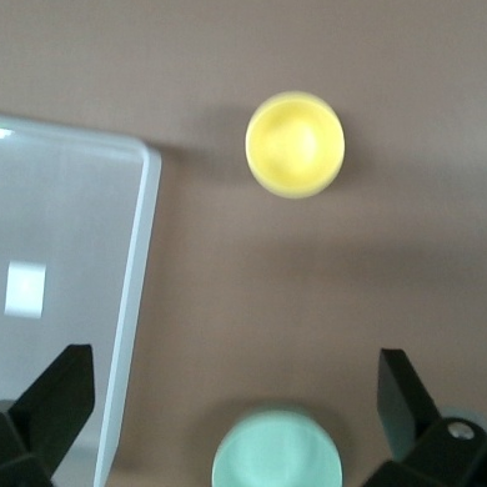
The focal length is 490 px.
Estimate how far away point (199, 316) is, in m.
0.47
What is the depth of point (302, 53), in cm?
45.2
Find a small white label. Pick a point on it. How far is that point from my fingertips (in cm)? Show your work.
Where the fingertips would meet: at (237, 375), depth ≈ 16.4 cm
Small white label: at (26, 275), depth ≈ 46.1 cm
Ahead = object depth - fingertip depth = 46.1 - 16.4 = 29.7 cm
Right of the fingertips ≈ -22.0 cm
Down from the fingertips ≈ 1.7 cm
Total distance = sqrt(ahead^2 + right^2 + down^2) = sqrt(29.7^2 + (-22.0)^2 + 1.7^2) = 37.0 cm
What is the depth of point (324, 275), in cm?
46.8
